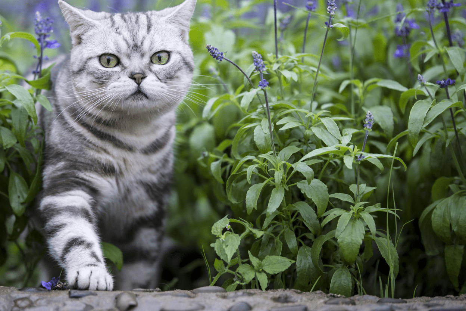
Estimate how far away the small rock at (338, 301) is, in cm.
172.8
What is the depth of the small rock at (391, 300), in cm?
173.8
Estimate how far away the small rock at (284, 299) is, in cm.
173.3
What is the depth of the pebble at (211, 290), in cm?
175.6
